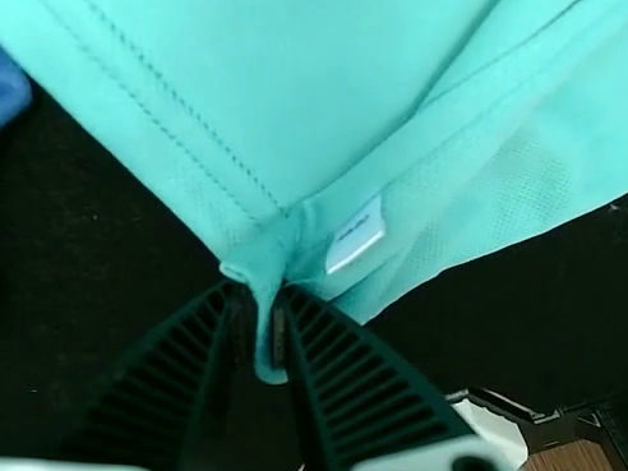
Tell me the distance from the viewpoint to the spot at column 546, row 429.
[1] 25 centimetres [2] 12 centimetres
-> 1
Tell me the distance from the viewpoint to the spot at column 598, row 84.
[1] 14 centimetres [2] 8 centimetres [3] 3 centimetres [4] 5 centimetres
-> 1
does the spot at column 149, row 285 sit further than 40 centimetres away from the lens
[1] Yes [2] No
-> 2
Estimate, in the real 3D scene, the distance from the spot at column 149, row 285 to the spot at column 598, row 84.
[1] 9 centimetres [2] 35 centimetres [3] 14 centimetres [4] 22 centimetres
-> 3
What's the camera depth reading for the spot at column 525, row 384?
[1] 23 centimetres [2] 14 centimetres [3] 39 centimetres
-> 1
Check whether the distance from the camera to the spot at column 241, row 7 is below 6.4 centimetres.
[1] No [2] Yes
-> 1
